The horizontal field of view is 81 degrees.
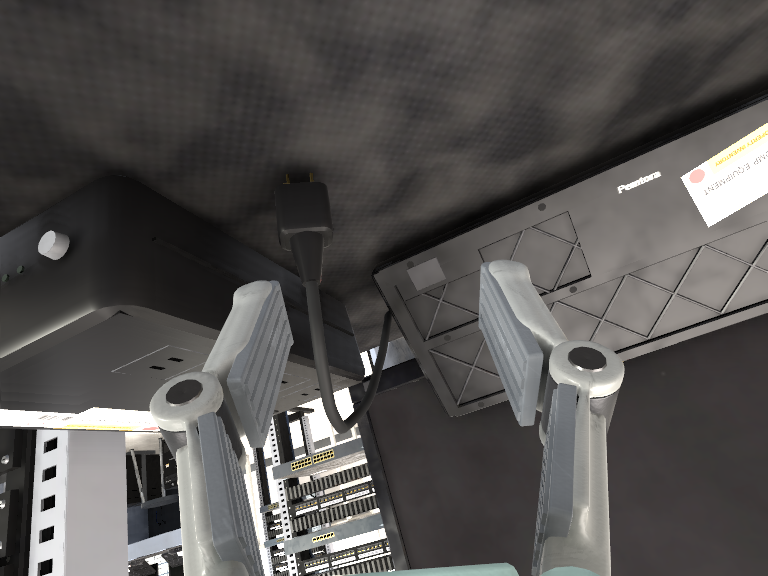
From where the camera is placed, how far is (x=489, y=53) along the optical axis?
0.690 ft

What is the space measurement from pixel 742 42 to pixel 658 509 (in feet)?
1.028

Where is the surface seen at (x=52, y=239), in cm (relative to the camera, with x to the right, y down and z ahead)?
(-14.1, -2.1, 19.3)

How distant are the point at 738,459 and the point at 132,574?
14.863 ft

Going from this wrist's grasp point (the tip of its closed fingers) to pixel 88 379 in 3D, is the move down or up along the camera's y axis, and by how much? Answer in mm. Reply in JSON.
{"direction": "down", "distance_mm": 37}

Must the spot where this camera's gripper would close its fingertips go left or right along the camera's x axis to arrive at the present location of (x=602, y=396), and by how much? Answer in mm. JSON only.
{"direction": "right", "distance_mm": 45}

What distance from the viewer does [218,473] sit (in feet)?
0.269

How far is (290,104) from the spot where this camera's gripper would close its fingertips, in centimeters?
12.5

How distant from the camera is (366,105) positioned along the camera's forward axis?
21.9 centimetres

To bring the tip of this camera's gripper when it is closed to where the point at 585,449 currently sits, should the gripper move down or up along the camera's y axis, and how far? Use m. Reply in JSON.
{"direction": "down", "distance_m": 0.018}

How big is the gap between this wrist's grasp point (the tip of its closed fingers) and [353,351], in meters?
0.247

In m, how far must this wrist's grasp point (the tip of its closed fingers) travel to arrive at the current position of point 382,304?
0.308

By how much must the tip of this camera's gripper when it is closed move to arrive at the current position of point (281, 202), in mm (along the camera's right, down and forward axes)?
(-52, -54, 92)

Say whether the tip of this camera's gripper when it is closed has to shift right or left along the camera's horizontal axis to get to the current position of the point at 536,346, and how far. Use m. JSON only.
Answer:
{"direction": "right", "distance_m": 0.035}

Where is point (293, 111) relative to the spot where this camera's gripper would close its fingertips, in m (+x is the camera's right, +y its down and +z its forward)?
(-0.042, -0.093, 0.074)

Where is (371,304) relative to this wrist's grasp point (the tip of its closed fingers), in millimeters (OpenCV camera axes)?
(-12, 5, 301)

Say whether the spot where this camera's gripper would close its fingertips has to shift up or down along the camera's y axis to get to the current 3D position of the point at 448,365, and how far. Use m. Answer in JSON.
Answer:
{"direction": "down", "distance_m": 0.053}

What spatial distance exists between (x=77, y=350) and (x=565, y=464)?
209 millimetres

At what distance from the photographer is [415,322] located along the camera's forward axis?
1.172 ft

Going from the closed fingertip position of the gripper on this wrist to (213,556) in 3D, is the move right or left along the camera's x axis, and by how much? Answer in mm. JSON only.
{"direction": "left", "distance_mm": 28}
